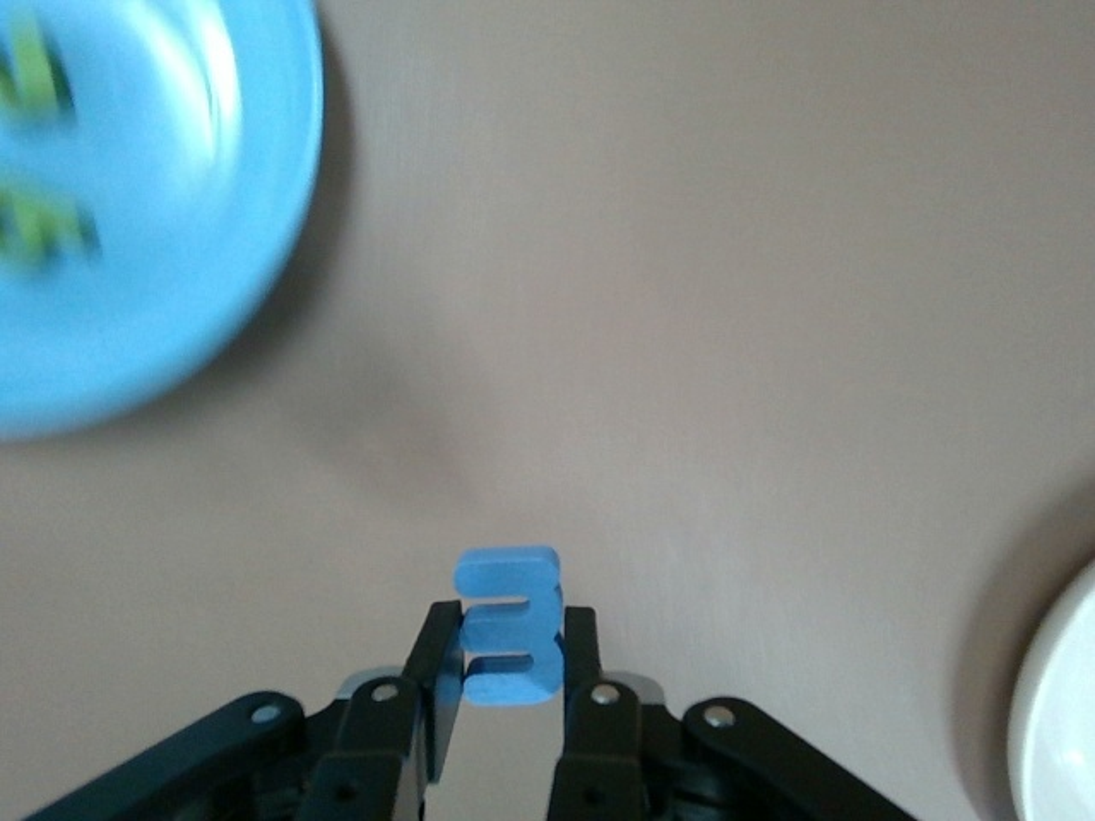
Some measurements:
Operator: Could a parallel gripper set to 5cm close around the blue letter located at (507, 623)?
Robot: Yes
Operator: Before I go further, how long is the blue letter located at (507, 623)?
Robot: About 3.6cm, I think.
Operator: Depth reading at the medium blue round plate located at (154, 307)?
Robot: Maybe 20.4cm.
